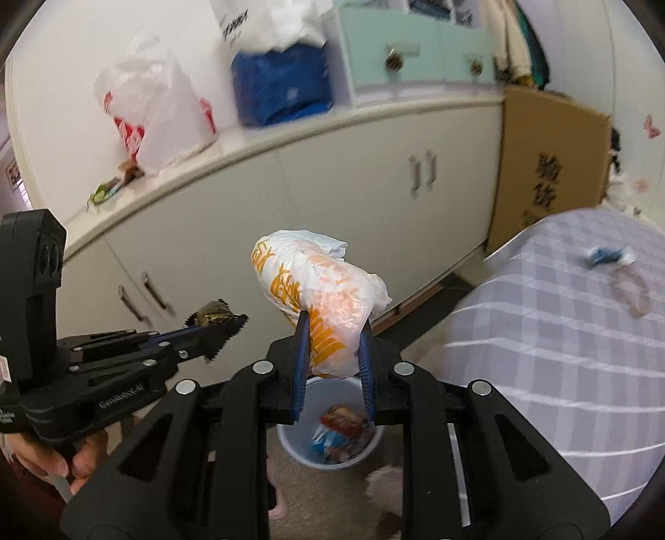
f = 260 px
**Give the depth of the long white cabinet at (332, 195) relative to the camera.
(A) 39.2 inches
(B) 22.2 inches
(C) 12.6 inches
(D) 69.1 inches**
B

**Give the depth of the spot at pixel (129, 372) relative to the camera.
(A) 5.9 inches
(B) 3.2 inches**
B

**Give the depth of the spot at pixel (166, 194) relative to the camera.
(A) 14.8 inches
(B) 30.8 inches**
A

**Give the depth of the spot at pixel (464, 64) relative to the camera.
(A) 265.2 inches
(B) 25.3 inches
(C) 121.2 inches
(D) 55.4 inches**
B

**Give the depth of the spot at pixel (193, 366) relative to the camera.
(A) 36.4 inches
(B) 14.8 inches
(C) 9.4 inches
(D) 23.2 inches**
D

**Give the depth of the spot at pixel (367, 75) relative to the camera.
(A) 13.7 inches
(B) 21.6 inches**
B

